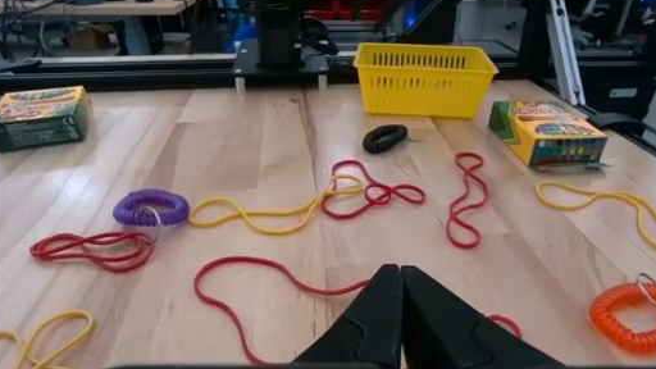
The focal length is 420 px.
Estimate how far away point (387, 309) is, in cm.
7.8
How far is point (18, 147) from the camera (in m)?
0.38
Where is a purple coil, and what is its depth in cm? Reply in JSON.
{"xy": [168, 203], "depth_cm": 30.6}
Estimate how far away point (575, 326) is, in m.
0.22
